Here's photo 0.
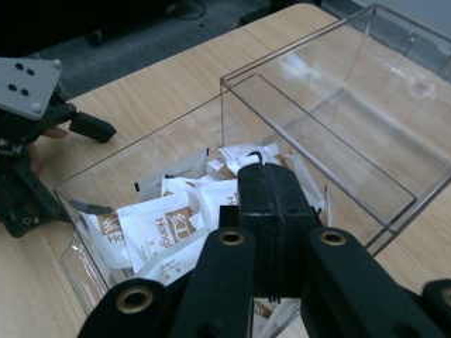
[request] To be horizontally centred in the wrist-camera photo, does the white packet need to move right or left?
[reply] right
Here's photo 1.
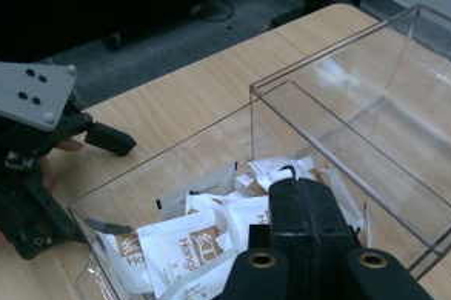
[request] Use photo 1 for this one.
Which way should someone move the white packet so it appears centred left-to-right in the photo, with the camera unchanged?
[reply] right
